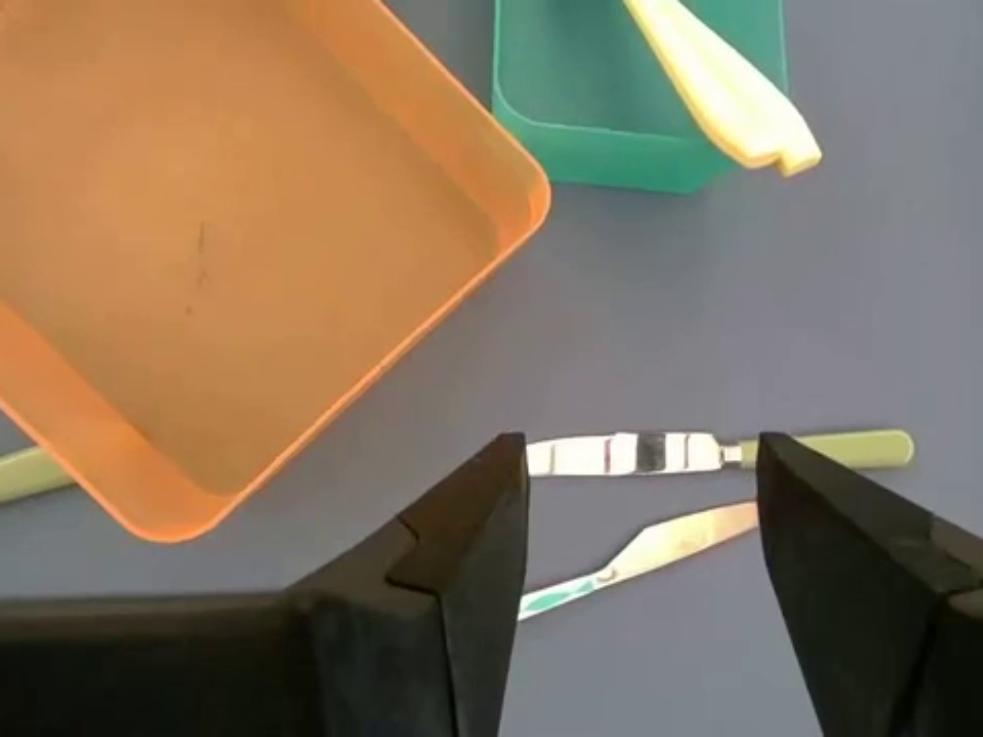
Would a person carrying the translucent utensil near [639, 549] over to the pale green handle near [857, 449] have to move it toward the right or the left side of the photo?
right
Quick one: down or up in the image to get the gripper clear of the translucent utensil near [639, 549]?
up
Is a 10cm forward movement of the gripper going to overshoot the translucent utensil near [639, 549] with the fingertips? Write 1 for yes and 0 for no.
0
